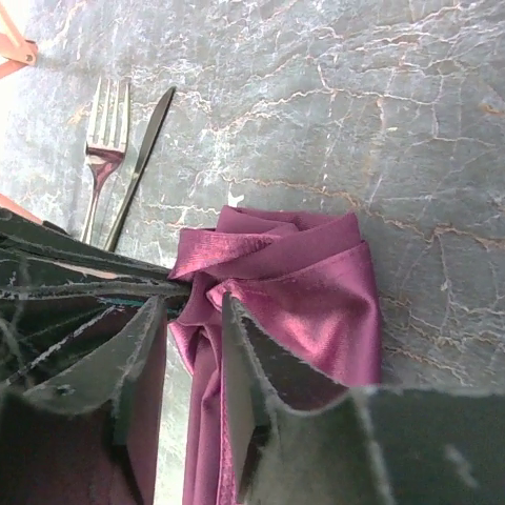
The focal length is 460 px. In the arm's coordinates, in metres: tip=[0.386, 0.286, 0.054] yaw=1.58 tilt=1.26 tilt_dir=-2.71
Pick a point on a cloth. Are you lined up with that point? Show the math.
Cloth: at (283, 258)
Going straight down, the gripper lands at: (193, 305)
Offset right in the image ~ 0.019 m
Offset up in the image ~ 0.015 m
Image right, in the arm's axes = (cos(yaw), sin(yaw)) = (cos(1.58), sin(1.58)) = (-0.009, 1.000)
Image up, in the arm's axes = (-sin(yaw), cos(yaw)) = (-1.000, -0.009)
Move = offset right * image right + offset up * image up = 0.019 * (-0.009, 1.000) + 0.015 * (-1.000, -0.009) = (-0.015, 0.019) m
New position = tip + move = (0.386, 0.286) + (-0.015, 0.019) = (0.371, 0.305) m
Distance to move = sqrt((-0.015)**2 + 0.019**2) = 0.024 m
Lined up (within 0.02 m)? 0.024 >= 0.02, so no
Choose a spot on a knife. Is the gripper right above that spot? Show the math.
Knife: at (153, 130)
Going straight down, the gripper lands at: (193, 305)
Offset right in the image ~ -0.102 m
Offset up in the image ~ 0.110 m
Image right, in the arm's axes = (cos(yaw), sin(yaw)) = (cos(1.58), sin(1.58)) = (-0.009, 1.000)
Image up, in the arm's axes = (-sin(yaw), cos(yaw)) = (-1.000, -0.009)
Move = offset right * image right + offset up * image up = -0.102 * (-0.009, 1.000) + 0.110 * (-1.000, -0.009) = (-0.109, -0.103) m
New position = tip + move = (0.386, 0.286) + (-0.109, -0.103) = (0.277, 0.183) m
Distance to move = sqrt((-0.109)**2 + (-0.103)**2) = 0.150 m
Lined up (within 0.02 m)? 0.150 >= 0.02, so no
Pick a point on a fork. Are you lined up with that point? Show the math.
Fork: at (106, 141)
Going straight down, the gripper lands at: (193, 305)
Offset right in the image ~ -0.170 m
Offset up in the image ~ 0.127 m
Image right, in the arm's axes = (cos(yaw), sin(yaw)) = (cos(1.58), sin(1.58)) = (-0.009, 1.000)
Image up, in the arm's axes = (-sin(yaw), cos(yaw)) = (-1.000, -0.009)
Move = offset right * image right + offset up * image up = -0.170 * (-0.009, 1.000) + 0.127 * (-1.000, -0.009) = (-0.125, -0.171) m
New position = tip + move = (0.386, 0.286) + (-0.125, -0.171) = (0.261, 0.115) m
Distance to move = sqrt((-0.125)**2 + (-0.171)**2) = 0.212 m
Lined up (within 0.02 m)? 0.212 >= 0.02, so no
